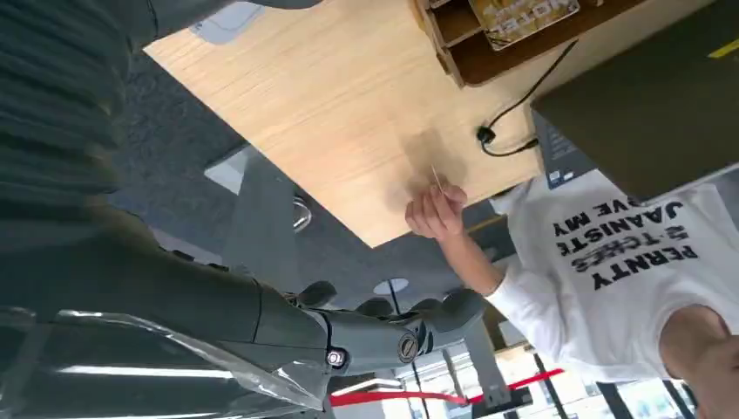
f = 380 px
In terms of depth, which comes first from the camera: the surface at 342,66 or the surface at 496,220?
Answer: The surface at 342,66
In terms of depth, which comes first from the camera: the surface at 217,229 or the surface at 360,154?
Answer: The surface at 360,154
In terms of depth, which comes first from the camera: the surface at 385,255 or the surface at 191,156?
Answer: The surface at 191,156
